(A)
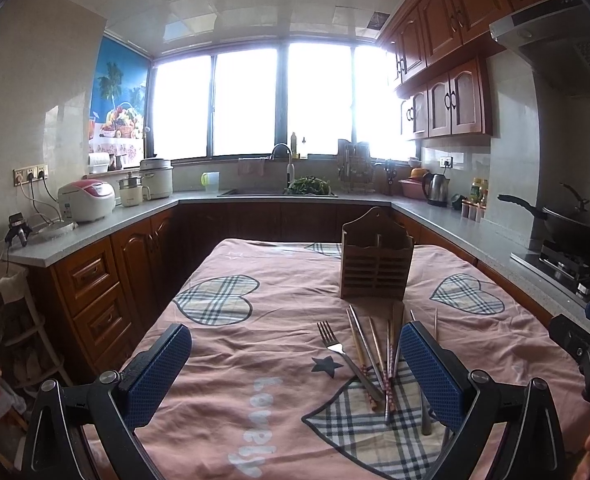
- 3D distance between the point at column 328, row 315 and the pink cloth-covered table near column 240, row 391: 22.3 centimetres.
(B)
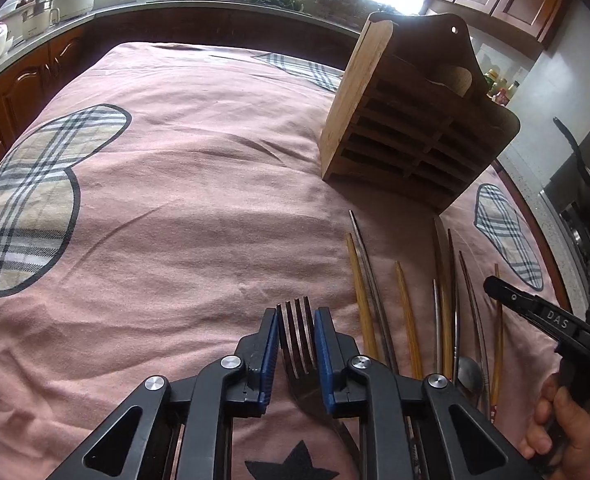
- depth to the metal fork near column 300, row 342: 12.1 centimetres.
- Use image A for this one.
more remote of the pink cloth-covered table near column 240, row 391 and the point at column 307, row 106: The point at column 307, row 106.
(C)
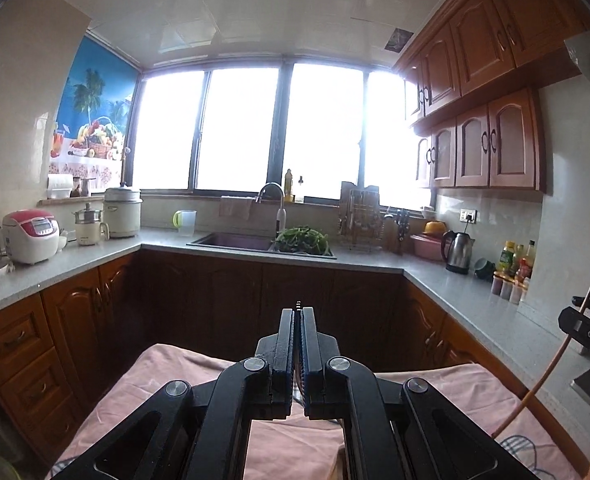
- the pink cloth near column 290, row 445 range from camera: 27.9 centimetres.
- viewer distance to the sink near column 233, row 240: 154.8 centimetres.
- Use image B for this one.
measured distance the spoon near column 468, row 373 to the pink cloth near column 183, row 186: 24.3 centimetres.
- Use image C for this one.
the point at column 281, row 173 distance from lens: 187.7 centimetres.
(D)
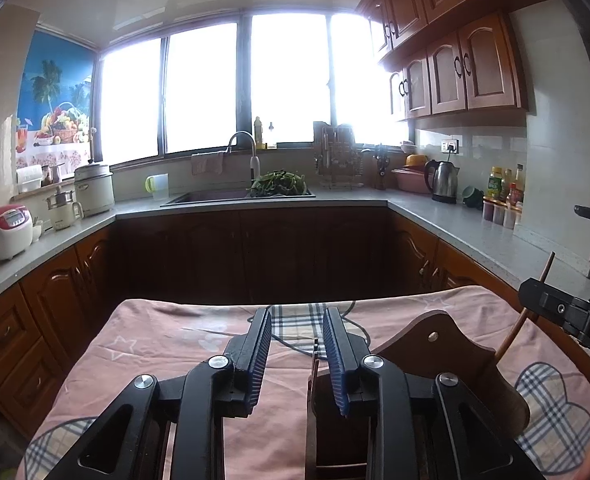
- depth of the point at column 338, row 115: 172.6 centimetres.
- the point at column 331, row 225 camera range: 119.2 centimetres.
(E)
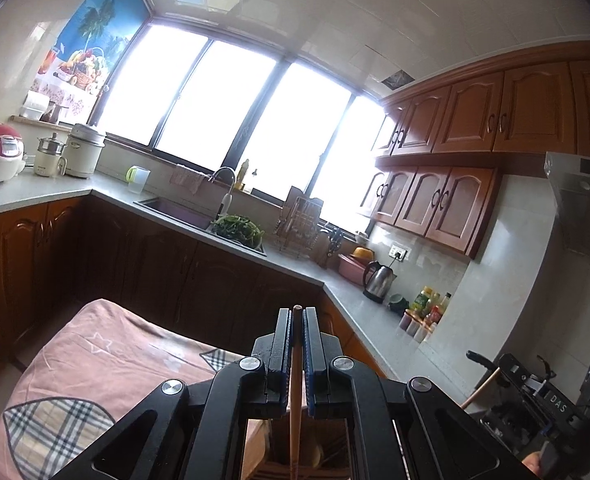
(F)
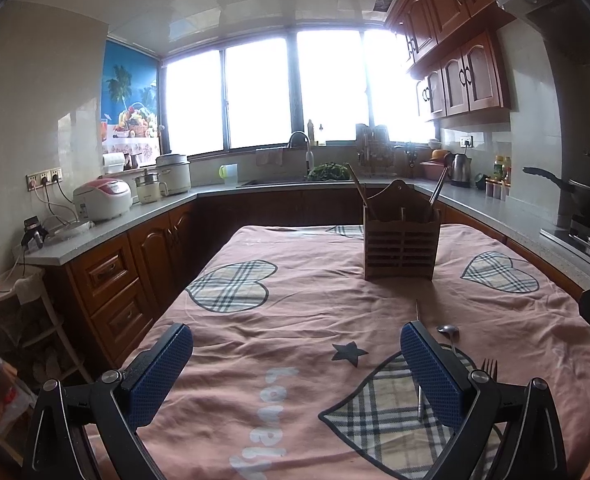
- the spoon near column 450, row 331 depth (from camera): 28.8 centimetres.
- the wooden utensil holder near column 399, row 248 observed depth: 44.0 centimetres.
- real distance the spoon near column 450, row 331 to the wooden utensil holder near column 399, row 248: 18.9 centimetres.
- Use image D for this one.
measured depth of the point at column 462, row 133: 116.9 centimetres.
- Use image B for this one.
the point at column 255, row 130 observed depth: 21.1 centimetres.
